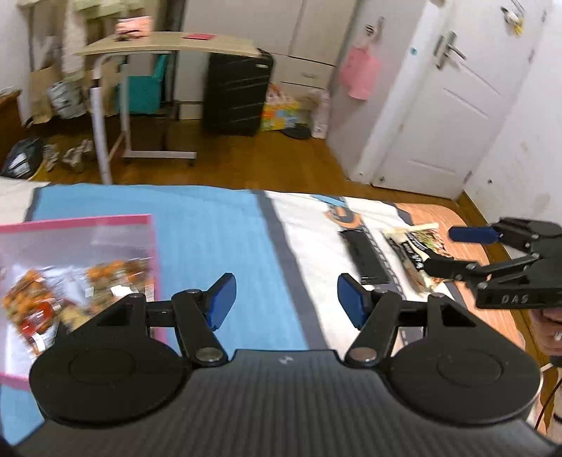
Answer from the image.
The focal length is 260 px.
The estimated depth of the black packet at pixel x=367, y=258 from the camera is 47 cm.
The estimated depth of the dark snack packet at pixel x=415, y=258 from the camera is 45 cm.
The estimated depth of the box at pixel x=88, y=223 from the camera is 27 cm.
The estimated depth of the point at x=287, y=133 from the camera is 171 cm.
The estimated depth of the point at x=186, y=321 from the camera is 8 cm.
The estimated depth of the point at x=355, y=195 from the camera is 143 cm.
